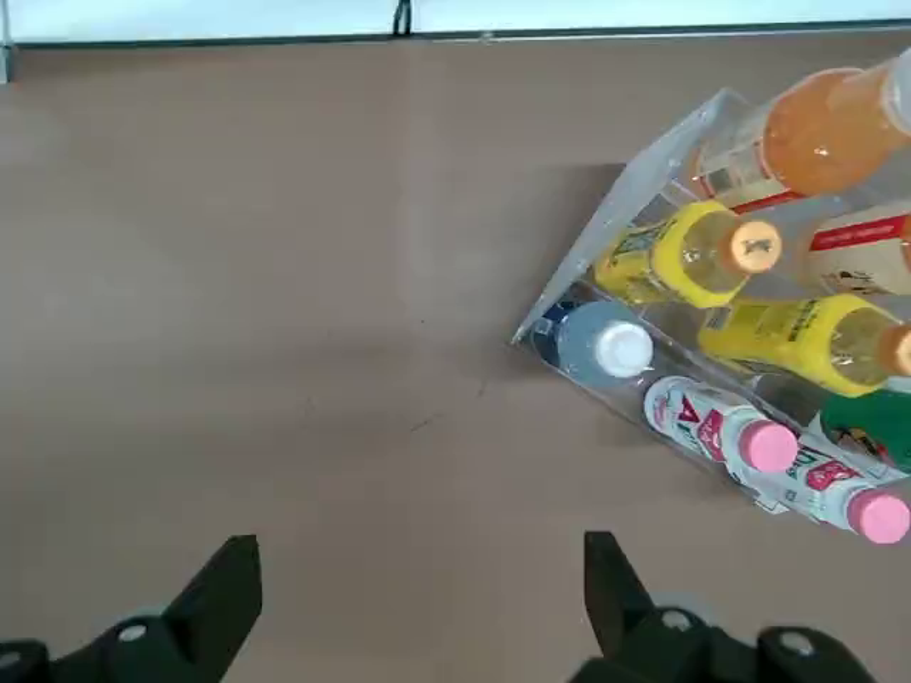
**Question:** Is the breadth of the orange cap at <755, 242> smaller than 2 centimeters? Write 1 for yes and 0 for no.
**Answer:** 0

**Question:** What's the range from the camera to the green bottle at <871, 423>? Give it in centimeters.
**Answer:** 46.5

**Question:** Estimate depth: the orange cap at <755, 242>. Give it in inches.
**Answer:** 11.8

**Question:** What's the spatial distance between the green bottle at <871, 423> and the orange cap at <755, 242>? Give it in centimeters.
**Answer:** 28.1

